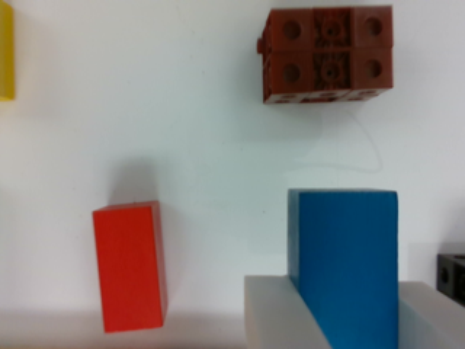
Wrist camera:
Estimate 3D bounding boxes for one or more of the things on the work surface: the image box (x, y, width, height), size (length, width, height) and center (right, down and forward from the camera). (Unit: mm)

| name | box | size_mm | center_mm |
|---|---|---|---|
| red block | [257, 6, 135, 97] | [59, 40, 39] | [45, -57, 225] |

